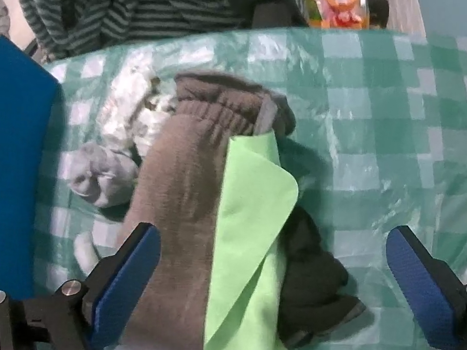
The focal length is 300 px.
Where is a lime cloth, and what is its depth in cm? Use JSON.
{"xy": [253, 245], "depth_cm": 16.9}
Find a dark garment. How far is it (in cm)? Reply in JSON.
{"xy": [313, 283], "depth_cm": 16.8}
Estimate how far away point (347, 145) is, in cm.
22.8
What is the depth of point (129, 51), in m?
0.29
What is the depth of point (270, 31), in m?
0.27
